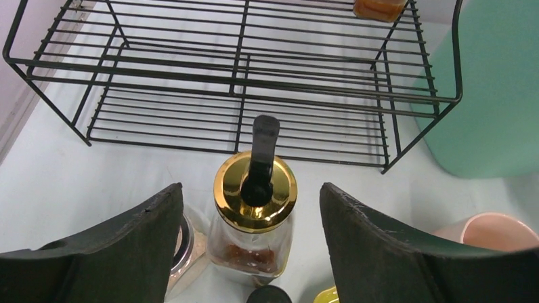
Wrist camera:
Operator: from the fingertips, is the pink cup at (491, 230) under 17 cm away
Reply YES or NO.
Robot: NO.
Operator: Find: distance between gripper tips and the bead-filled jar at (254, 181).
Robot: Approximately 0.054 m.
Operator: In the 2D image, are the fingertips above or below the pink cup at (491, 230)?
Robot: Above.
